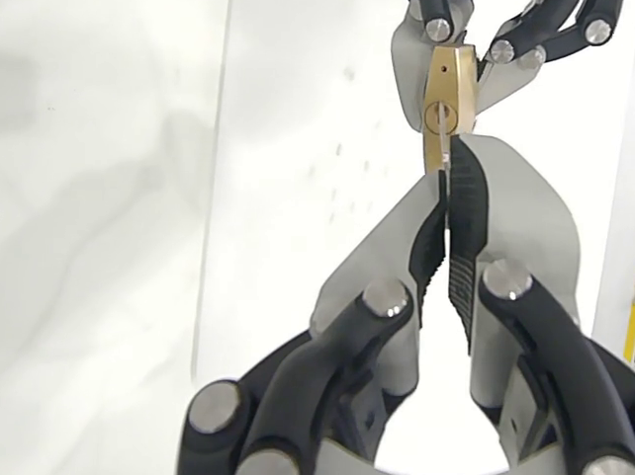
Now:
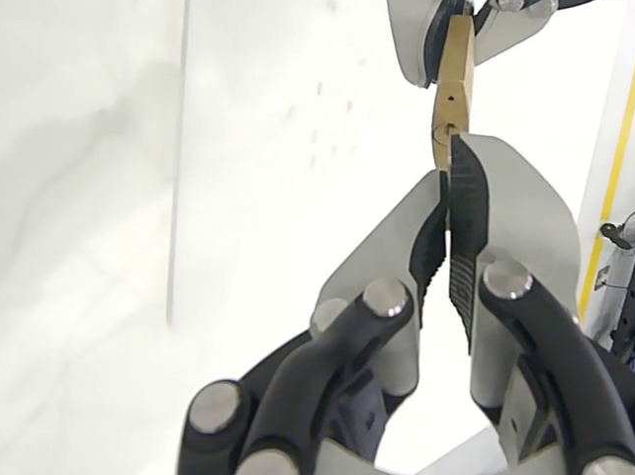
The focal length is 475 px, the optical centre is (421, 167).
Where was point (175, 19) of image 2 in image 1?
[212, 89]
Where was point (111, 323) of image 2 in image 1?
[140, 372]
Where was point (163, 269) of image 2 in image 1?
[192, 319]
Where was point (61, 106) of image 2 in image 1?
[109, 166]
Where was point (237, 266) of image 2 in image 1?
[261, 319]
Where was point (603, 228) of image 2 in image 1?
out of view
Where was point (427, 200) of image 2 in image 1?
moved
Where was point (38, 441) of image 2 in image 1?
out of view
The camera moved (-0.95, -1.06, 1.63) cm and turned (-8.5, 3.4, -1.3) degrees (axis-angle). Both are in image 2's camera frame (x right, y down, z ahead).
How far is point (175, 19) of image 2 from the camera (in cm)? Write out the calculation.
In image 1: (212, 89)
Lens distortion: too large to triangulate
Estimated depth ≈ 22.9 cm
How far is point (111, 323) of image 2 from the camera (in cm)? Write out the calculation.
In image 1: (140, 372)
Lens distortion: too large to triangulate
Estimated depth ≈ 25.4 cm
